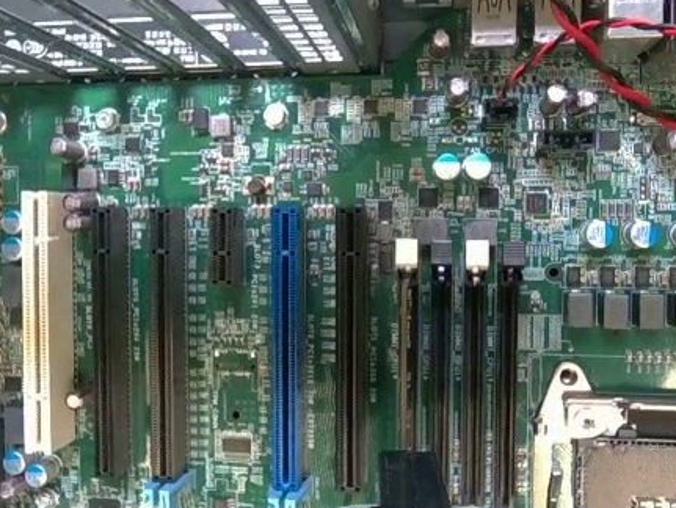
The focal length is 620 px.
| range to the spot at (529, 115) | 7.5 inches |
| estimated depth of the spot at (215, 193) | 8.2 inches |
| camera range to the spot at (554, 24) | 6.7 inches |
